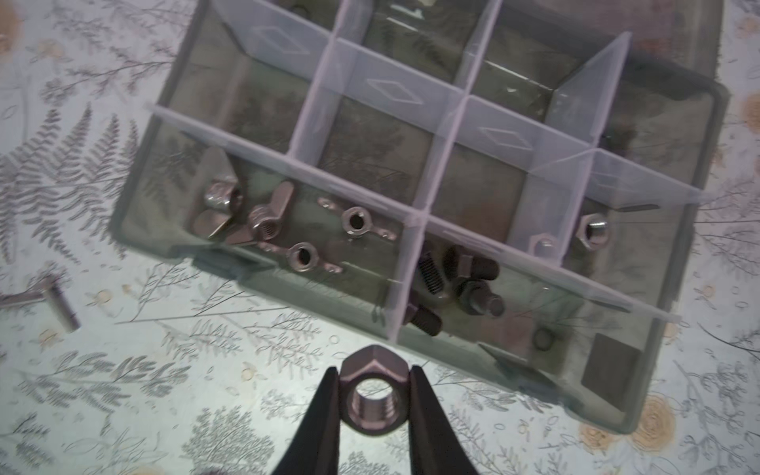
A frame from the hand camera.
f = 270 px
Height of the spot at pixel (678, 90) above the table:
1.5 inches.
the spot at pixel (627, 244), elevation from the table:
0.8 inches.
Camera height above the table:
7.5 inches.
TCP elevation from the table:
3.7 inches.
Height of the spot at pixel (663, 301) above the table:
1.9 inches.
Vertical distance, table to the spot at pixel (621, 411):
1.7 inches.
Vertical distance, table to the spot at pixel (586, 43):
1.7 inches.
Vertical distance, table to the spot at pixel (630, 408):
1.8 inches.
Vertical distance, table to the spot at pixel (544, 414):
0.0 inches.
